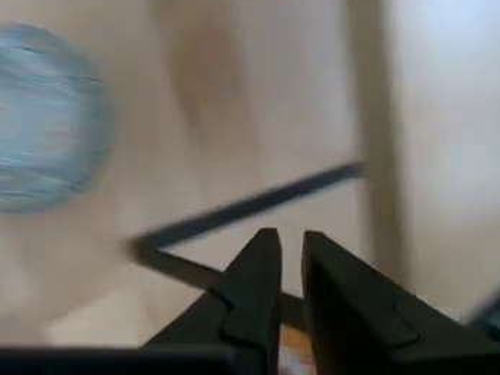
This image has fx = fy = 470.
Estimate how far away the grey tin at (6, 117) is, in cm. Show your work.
Actual size ~ 7.2 cm
Endpoints: (2, 26), (11, 212)
Apparent size = sqrt((11 - 2)**2 + (212 - 26)**2) = 186 px
Depth = focal length * actual size / apparent size = 470 * 7.2 / 186 = 18.2 cm
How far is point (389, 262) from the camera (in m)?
0.36
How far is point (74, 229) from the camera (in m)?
0.20
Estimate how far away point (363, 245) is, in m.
0.34
